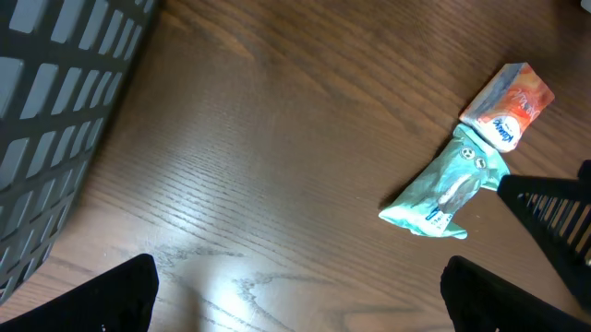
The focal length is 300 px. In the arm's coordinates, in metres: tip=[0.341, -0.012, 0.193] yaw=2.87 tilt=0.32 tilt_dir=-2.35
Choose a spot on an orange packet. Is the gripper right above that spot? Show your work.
Orange packet: at (508, 105)
Where the gripper would land: (263, 164)
Offset right in the picture ~ 0.226 m
Offset up in the picture ~ 0.060 m
Picture right, in the arm's axes = (cos(yaw), sin(yaw)) = (cos(2.87), sin(2.87)) = (-0.963, 0.268)
Picture up, in the arm's axes = (-sin(yaw), cos(yaw)) = (-0.268, -0.963)
Move = offset right * picture right + offset up * picture up = 0.226 * (-0.963, 0.268) + 0.060 * (-0.268, -0.963) = (-0.234, 0.003) m
Goal = tip + move = (0.341, -0.012) + (-0.234, 0.003) = (0.107, -0.009) m
Distance to move = sqrt((-0.234)**2 + 0.003**2) = 0.234 m
Lined up (within 0.02 m)? 0.234 >= 0.02, so no
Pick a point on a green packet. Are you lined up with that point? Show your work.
Green packet: at (468, 167)
Where the gripper would land: (263, 164)
Offset right in the picture ~ 0.192 m
Offset up in the picture ~ 0.001 m
Picture right, in the arm's axes = (cos(yaw), sin(yaw)) = (cos(2.87), sin(2.87)) = (-0.963, 0.268)
Picture up, in the arm's axes = (-sin(yaw), cos(yaw)) = (-0.268, -0.963)
Move = offset right * picture right + offset up * picture up = 0.192 * (-0.963, 0.268) + 0.001 * (-0.268, -0.963) = (-0.185, 0.050) m
Goal = tip + move = (0.341, -0.012) + (-0.185, 0.050) = (0.156, 0.038) m
Distance to move = sqrt((-0.185)**2 + 0.050**2) = 0.192 m
Lined up (within 0.02 m)? 0.192 >= 0.02, so no
